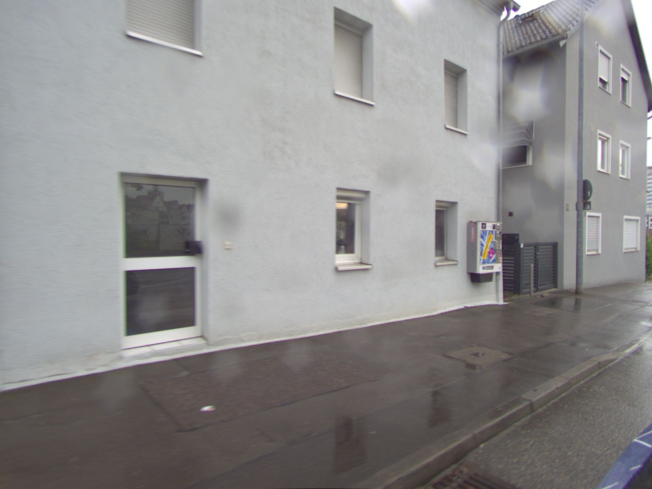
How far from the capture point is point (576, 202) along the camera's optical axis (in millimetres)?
12176

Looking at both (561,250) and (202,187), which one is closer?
(202,187)

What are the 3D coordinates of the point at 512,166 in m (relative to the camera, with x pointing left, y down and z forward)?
(-6.09, -2.45, 13.24)

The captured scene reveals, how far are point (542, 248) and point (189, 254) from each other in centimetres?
1136

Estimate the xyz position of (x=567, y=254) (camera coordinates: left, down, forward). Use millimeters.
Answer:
(-7170, 297, 12120)

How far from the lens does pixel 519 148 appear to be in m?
13.1

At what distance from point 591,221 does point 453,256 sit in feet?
26.4

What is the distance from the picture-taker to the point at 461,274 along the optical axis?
26.9 feet

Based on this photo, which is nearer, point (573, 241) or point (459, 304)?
point (459, 304)

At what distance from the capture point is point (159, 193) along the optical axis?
4628mm

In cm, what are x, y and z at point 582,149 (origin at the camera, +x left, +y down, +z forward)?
(-703, -250, 1115)

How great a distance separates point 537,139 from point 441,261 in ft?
23.1

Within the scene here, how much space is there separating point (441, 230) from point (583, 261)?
18.4ft

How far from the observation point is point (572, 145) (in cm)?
1217

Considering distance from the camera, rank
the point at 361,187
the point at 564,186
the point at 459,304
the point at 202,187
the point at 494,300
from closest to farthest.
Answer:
the point at 202,187
the point at 361,187
the point at 459,304
the point at 494,300
the point at 564,186

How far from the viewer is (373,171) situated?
6518 mm

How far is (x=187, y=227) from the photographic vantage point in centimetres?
484

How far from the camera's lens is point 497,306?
338 inches

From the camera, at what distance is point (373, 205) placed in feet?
21.6

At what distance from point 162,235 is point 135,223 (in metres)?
0.32

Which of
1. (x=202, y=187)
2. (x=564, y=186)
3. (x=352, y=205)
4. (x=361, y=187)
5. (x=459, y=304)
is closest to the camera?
(x=202, y=187)

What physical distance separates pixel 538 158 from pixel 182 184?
1154 cm

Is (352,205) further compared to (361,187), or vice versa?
(352,205)
